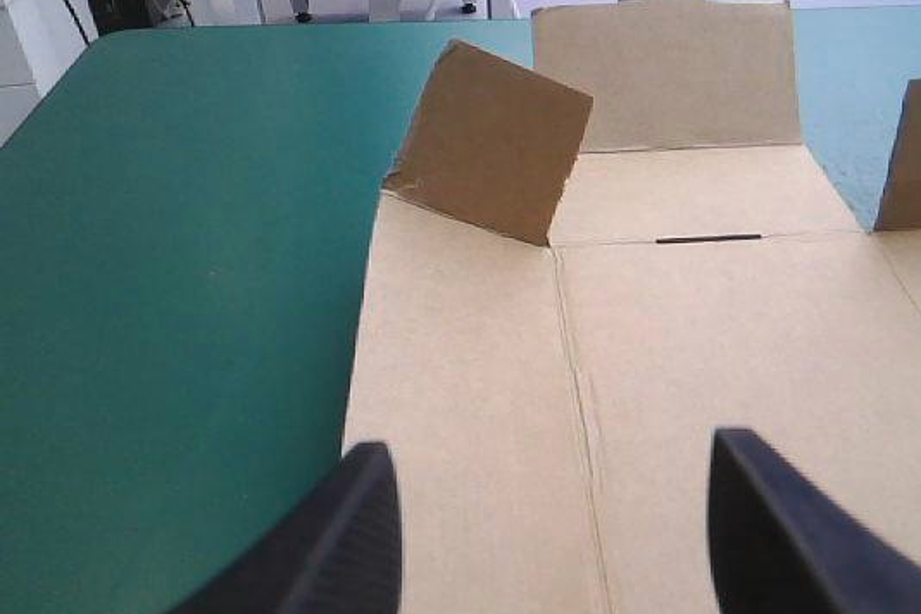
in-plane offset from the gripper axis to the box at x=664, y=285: 2.5in right, then 3.6in down
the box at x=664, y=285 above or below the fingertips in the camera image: above
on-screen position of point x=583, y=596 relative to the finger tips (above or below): below
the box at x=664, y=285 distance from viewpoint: 17.4in
